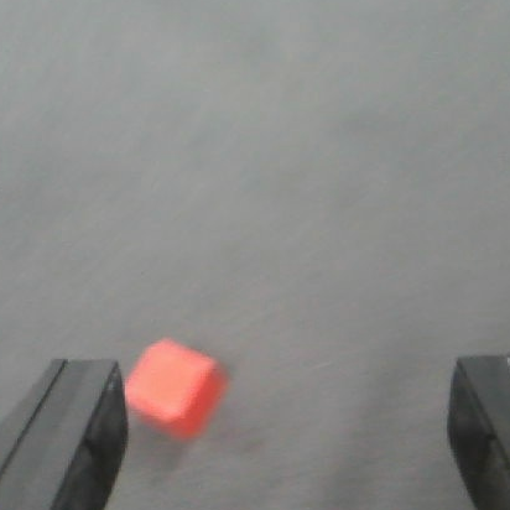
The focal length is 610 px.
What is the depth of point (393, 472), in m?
0.32
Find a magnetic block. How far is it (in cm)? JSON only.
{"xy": [176, 385], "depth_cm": 33.0}
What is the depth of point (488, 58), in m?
0.49
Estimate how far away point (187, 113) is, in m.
0.51
